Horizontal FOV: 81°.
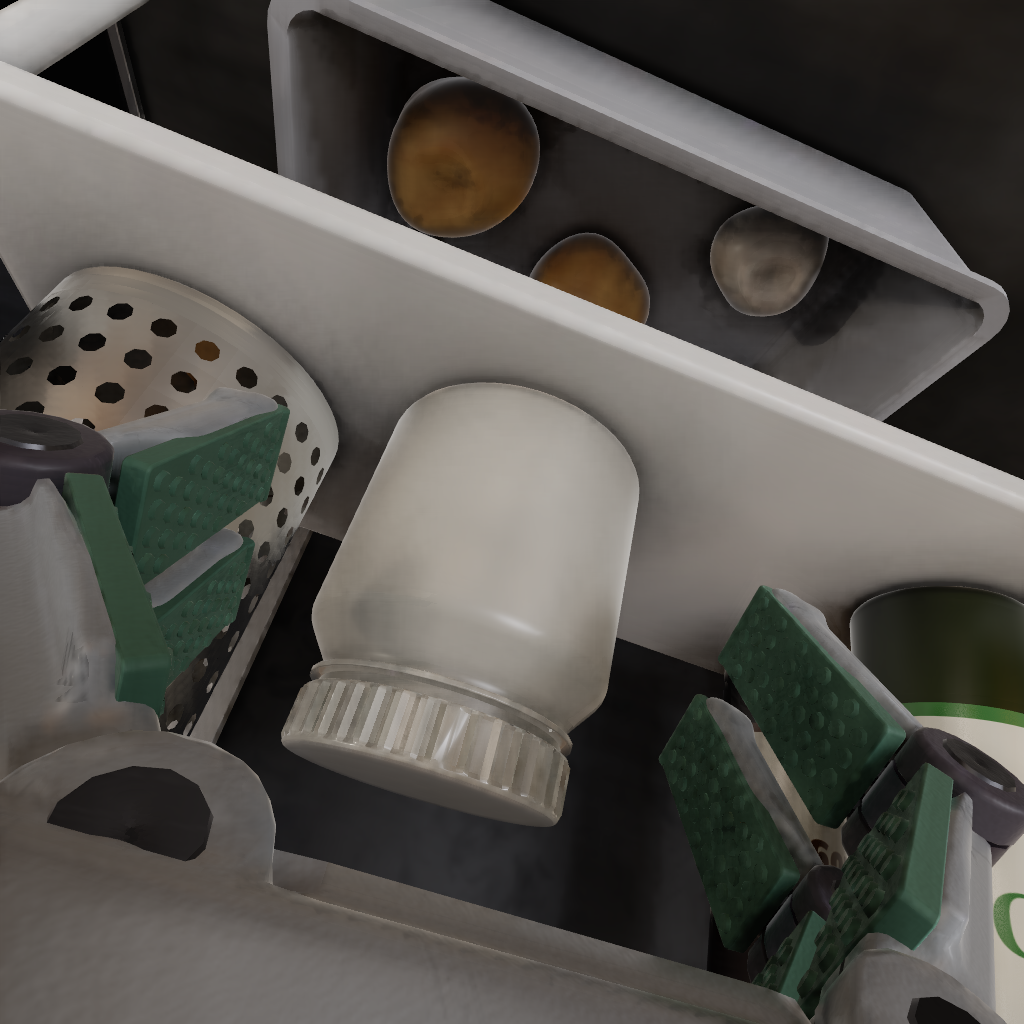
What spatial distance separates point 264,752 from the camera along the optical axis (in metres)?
0.324

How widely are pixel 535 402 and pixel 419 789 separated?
0.114 meters

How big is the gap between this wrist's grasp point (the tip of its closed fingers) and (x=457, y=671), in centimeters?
2.5

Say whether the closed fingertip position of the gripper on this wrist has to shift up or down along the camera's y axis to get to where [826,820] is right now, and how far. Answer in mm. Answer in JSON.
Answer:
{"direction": "down", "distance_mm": 27}

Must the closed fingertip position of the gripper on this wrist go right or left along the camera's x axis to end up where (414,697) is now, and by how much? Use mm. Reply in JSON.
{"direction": "left", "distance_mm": 18}

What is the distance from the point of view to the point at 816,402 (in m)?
0.171

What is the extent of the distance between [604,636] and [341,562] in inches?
2.93

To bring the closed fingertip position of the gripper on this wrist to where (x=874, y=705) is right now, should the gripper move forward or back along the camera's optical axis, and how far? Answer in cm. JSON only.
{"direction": "back", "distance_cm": 3.5}

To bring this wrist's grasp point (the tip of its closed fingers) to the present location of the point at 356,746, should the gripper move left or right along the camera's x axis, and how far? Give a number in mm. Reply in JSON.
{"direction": "left", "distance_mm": 30}

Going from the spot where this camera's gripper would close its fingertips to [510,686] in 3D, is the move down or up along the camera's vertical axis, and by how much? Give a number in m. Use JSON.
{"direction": "down", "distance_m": 0.021}

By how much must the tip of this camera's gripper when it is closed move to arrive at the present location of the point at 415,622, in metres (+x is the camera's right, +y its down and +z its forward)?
(-0.019, 0.006, 0.016)

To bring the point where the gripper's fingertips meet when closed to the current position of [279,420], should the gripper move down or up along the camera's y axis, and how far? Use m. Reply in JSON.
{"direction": "up", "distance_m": 0.038}

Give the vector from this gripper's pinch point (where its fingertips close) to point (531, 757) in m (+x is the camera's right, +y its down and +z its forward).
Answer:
(0.009, 0.037, 0.014)

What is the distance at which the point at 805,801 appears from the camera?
0.097 metres

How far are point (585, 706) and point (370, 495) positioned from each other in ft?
0.281

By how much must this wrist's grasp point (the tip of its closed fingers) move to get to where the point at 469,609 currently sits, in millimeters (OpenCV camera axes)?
(-6, 2, 14)

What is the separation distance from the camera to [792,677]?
4.32 inches

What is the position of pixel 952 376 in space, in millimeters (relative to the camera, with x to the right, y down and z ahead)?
(241, -74, 329)

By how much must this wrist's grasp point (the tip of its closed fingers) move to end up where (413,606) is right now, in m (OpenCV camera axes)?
(-0.019, 0.002, 0.016)

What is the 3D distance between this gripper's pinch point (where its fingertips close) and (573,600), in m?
0.034
